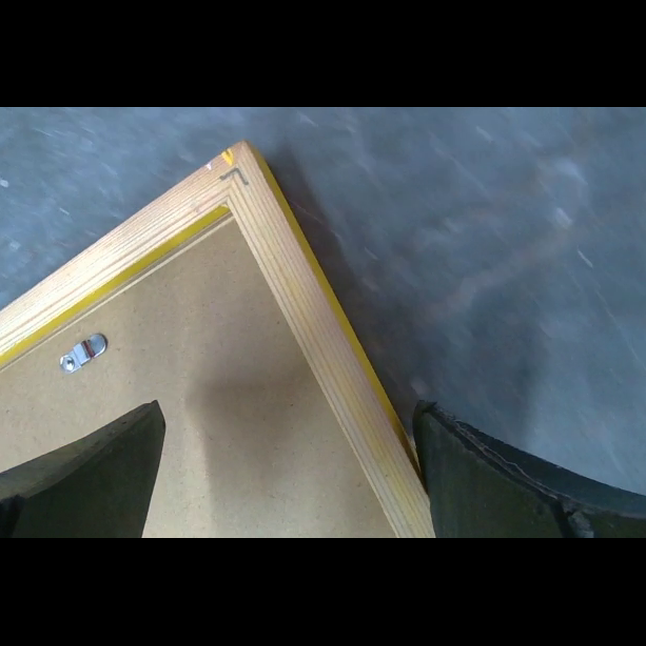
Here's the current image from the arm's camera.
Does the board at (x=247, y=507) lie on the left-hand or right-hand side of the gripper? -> left
